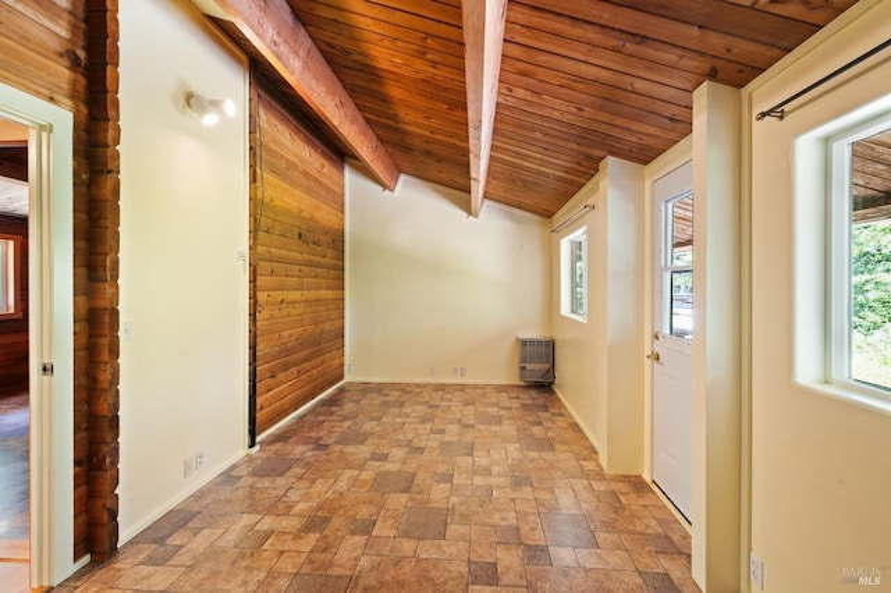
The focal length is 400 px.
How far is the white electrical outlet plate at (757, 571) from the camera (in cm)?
161.8
